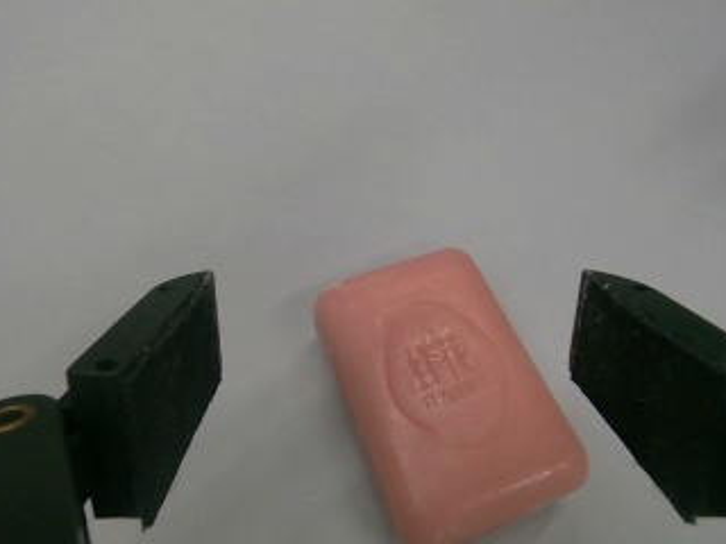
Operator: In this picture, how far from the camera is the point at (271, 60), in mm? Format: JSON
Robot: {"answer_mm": 246}
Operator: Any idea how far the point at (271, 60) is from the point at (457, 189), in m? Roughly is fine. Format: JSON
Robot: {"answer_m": 0.12}
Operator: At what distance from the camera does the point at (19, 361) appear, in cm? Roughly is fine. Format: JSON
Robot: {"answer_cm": 16}
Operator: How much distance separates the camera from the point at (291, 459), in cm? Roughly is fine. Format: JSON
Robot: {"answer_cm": 15}
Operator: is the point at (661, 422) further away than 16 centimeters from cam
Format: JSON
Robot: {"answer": false}
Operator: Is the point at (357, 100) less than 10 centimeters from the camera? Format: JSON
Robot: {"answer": false}
